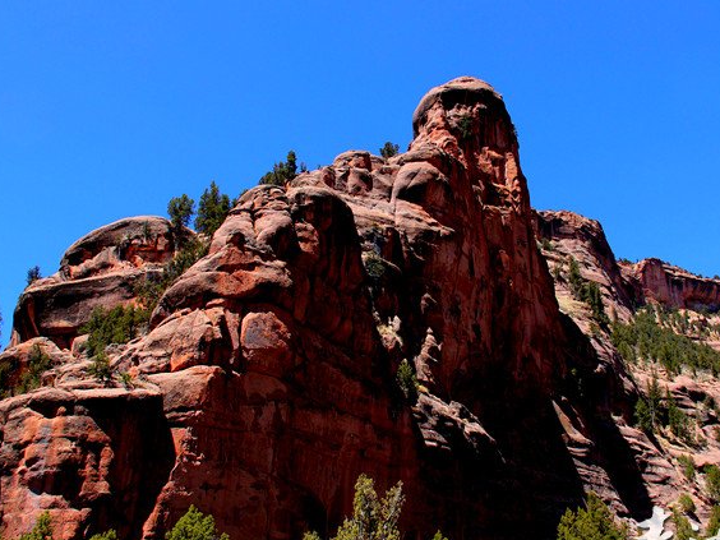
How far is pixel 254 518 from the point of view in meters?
35.6

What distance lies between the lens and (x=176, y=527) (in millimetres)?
31714

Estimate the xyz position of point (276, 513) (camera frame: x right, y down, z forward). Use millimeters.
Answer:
(-4085, 11932, 36915)

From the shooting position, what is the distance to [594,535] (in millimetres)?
49723

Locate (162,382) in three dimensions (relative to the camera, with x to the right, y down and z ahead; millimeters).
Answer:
(-9578, 5472, 37094)

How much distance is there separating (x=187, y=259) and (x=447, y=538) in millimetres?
26817

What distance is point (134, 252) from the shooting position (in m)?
64.6

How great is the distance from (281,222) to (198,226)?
95.7 ft

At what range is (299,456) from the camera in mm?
39497

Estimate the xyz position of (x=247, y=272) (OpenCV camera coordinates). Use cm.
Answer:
(-604, 14, 4087)

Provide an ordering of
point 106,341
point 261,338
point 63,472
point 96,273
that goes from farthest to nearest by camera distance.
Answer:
point 96,273
point 106,341
point 261,338
point 63,472

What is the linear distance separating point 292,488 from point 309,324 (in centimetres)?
946

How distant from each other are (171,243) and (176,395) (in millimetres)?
31111

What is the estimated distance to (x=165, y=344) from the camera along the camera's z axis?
1528 inches

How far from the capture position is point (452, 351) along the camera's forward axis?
5966 cm

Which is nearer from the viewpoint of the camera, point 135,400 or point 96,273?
point 135,400

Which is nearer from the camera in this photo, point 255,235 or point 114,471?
point 114,471

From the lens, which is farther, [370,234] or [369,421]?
[370,234]

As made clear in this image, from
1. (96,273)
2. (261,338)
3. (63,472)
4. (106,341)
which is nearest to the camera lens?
(63,472)

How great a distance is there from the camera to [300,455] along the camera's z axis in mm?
39590

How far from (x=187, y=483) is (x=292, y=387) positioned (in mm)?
8098

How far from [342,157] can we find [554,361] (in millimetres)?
29421

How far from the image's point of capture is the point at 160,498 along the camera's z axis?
3388 cm
